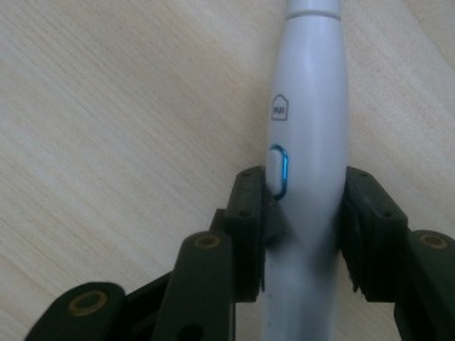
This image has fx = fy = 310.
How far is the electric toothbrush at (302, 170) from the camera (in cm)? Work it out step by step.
True size ≈ 2.1 cm
Edge pixels: (266, 169), (344, 172)
Size in the image = √((344 - 266)² + (172 - 169)²) = 78 px
Distance from the camera = focal length × true size / size in the image = 310 × 2.1 / 78 = 8.3 cm
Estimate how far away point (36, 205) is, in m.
0.123
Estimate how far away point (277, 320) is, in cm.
9.2
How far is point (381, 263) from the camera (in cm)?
7.3
